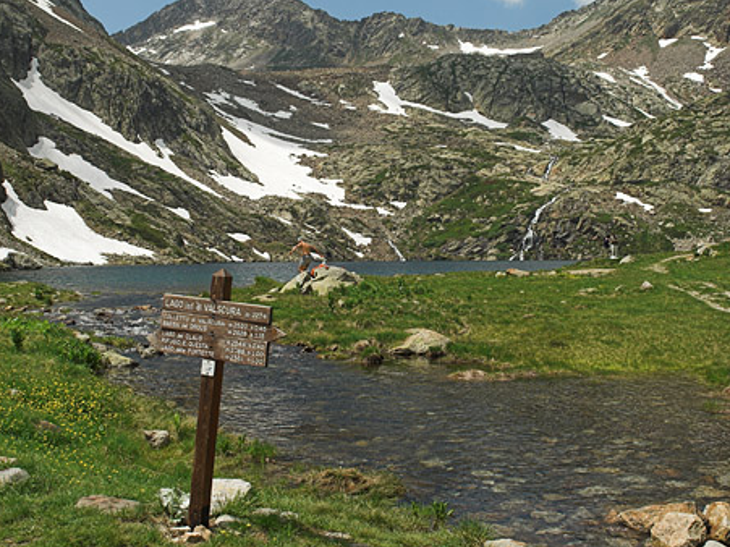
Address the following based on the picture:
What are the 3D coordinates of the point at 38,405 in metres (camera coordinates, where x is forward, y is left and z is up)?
(17.62, 9.79, -3.94)

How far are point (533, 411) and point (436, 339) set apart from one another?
36.8 ft

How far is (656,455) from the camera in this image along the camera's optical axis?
16.5 metres

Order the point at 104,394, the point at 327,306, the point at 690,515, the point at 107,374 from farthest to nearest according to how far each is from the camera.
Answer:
the point at 327,306
the point at 107,374
the point at 104,394
the point at 690,515

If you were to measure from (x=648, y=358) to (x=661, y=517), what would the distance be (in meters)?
18.5

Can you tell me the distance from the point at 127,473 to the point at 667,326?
3010 centimetres

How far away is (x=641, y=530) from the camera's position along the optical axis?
12066mm

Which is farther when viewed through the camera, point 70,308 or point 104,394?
point 70,308

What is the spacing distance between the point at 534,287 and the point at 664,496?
3793cm

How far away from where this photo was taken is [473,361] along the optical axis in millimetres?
29963

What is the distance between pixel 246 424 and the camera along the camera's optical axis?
20.1 meters

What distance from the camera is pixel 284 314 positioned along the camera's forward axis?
131ft

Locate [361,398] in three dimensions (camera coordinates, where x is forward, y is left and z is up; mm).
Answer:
(23286, 121, -5005)

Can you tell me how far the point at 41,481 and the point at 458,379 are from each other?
18.5m

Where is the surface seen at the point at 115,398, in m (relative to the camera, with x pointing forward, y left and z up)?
(21.19, 9.00, -4.51)

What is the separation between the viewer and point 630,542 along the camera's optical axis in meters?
11.6

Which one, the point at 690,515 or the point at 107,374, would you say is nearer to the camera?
the point at 690,515

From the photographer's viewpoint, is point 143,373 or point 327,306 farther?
point 327,306

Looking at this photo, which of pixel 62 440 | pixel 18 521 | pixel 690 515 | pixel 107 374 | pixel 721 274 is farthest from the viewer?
pixel 721 274

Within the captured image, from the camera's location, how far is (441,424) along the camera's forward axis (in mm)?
19673

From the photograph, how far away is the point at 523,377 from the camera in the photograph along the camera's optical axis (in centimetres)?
2680

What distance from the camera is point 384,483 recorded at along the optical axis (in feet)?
47.7

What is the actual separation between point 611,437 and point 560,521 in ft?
21.3
